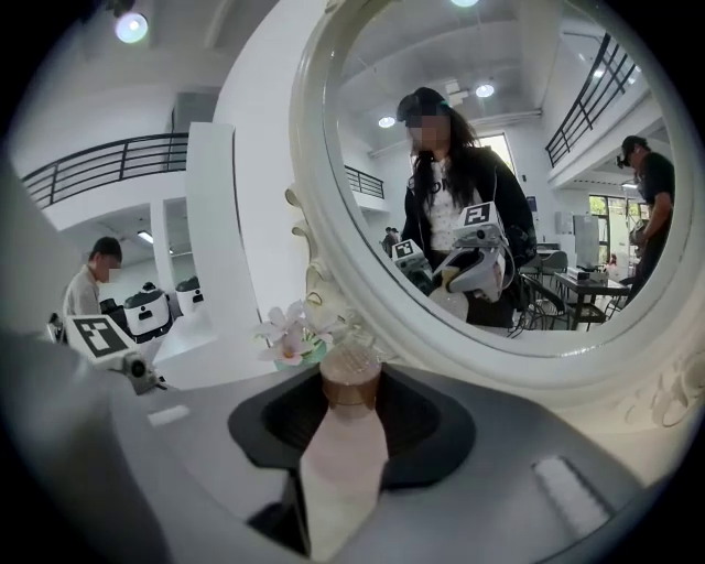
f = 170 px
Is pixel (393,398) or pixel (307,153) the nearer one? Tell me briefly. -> Of pixel (393,398) and pixel (307,153), the camera is closer to pixel (393,398).
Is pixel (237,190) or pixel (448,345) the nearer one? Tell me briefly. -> Of pixel (237,190) and pixel (448,345), the camera is closer to pixel (448,345).
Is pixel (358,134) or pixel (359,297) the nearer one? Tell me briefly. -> Of pixel (358,134) and pixel (359,297), the camera is closer to pixel (359,297).
